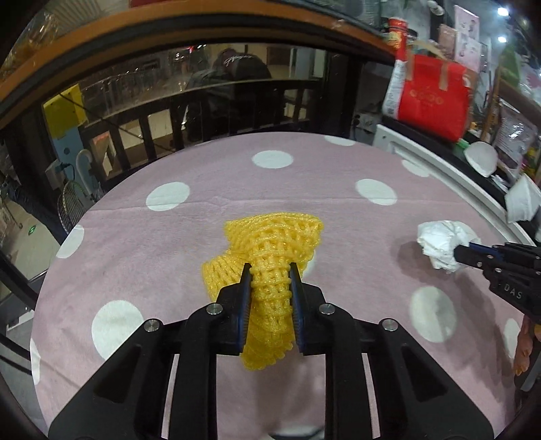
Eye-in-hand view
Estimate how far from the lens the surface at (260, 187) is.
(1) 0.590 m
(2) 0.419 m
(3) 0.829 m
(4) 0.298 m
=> 4
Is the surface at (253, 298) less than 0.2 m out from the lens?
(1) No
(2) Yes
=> 2
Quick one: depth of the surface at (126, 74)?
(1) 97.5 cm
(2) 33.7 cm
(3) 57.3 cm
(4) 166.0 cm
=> 3
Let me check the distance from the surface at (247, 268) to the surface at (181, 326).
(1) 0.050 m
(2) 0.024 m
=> 1
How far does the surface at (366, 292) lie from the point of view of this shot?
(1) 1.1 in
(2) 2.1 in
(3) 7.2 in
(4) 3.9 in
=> 3
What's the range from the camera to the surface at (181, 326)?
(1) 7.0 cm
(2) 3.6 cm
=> 1
